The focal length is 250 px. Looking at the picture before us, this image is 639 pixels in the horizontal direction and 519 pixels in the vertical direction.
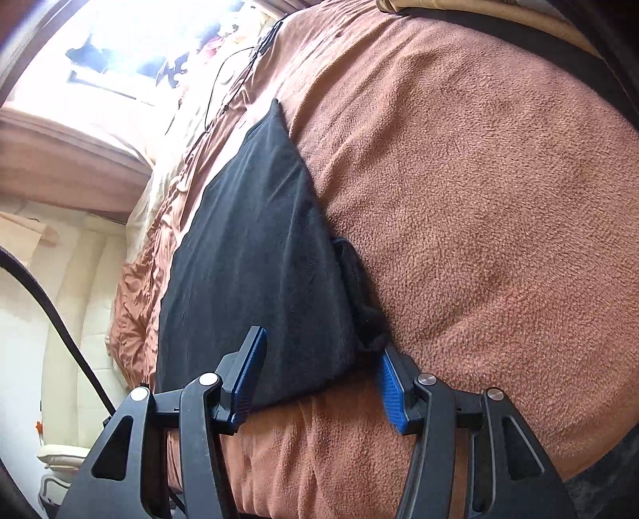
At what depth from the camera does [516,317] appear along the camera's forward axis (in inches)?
3.65

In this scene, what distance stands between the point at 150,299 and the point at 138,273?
0.277 metres

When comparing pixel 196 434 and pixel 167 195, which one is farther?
pixel 167 195

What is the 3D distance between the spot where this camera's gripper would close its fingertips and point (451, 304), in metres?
0.070

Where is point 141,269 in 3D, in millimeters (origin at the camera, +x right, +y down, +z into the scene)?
(-895, -31, 1068)

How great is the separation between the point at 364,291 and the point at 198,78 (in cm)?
192.2

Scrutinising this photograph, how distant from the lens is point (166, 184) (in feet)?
3.339

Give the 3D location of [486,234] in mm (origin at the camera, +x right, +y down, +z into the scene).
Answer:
(85, -21, 110)

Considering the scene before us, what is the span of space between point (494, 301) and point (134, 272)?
4.739 ft

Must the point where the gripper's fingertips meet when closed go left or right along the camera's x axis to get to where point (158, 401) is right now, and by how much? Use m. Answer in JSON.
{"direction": "left", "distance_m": 0.064}

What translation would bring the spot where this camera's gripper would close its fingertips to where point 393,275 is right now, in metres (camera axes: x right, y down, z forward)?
(0.042, -0.036, 0.016)

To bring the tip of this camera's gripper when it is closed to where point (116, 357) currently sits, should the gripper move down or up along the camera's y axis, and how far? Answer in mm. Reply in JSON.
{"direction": "down", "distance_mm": 378}

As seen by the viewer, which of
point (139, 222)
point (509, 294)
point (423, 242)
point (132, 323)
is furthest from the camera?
point (139, 222)

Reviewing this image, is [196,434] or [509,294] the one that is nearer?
[196,434]

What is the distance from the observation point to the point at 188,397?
76 millimetres

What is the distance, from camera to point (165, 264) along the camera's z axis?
793 millimetres

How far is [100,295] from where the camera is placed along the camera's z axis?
1.233m

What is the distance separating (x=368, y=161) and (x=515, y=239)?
0.115 meters

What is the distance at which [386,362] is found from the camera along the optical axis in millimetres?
105

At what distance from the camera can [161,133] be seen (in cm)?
133.1

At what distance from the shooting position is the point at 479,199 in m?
0.114

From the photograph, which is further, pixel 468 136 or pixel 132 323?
pixel 132 323

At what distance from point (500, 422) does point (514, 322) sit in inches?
2.04

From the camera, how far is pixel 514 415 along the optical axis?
2.38 inches

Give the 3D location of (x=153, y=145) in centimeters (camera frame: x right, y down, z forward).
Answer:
(-111.9, -88.1, 130.6)

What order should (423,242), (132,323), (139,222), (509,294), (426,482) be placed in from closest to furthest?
(426,482) → (509,294) → (423,242) → (132,323) → (139,222)

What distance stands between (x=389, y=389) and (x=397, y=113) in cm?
17.7
